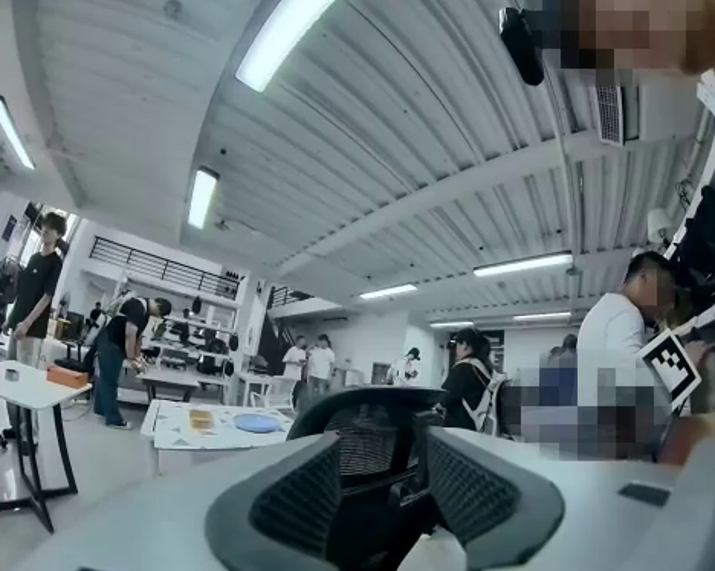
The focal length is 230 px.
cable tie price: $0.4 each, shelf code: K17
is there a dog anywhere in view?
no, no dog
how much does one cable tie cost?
one cable tie costs $0.4.
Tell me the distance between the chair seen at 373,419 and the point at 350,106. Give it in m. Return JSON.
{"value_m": 1.95}
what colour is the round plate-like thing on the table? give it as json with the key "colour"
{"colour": "blue"}
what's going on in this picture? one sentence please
it's a wide-angle view of a bright indoor workspace with several people standing around, tables, shelves and a dark mesh-backed chair up close.
